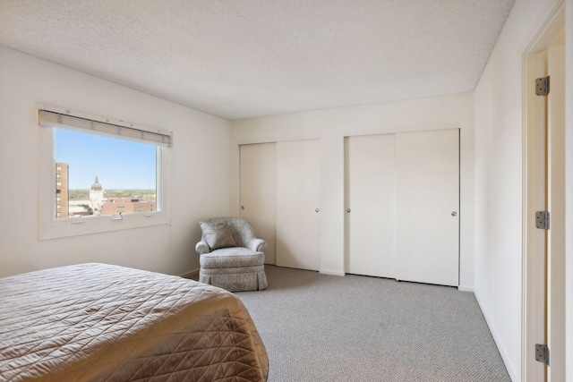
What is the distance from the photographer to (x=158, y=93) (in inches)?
143

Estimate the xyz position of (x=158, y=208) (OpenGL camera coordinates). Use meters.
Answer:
(-1.68, -0.23, -3.91)

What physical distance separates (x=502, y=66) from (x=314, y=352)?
252 centimetres

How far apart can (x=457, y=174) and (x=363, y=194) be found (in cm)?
118

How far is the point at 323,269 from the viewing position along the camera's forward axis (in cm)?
441

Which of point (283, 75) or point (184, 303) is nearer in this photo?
point (184, 303)

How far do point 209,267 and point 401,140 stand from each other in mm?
2941

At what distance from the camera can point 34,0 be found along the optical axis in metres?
1.82

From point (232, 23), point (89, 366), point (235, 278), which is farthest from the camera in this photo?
point (235, 278)

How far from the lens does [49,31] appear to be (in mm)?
2186

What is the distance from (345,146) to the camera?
4.31 metres

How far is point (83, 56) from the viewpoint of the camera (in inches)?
103

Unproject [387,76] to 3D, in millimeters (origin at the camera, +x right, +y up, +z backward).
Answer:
(1047, 1192, -3109)

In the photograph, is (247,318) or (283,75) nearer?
(247,318)

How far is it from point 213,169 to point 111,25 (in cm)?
276

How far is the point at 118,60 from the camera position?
2676 millimetres

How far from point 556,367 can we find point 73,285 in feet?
8.81

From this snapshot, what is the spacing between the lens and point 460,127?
3656 millimetres

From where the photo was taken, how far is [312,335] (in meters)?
2.49

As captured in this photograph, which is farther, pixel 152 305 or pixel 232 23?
pixel 232 23

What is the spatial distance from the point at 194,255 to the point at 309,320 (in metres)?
2.26

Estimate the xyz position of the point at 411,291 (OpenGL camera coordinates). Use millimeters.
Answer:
(1506, -1209, -3605)

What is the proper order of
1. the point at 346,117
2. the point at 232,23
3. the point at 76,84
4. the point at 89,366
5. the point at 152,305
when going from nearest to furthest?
the point at 89,366 < the point at 152,305 < the point at 232,23 < the point at 76,84 < the point at 346,117
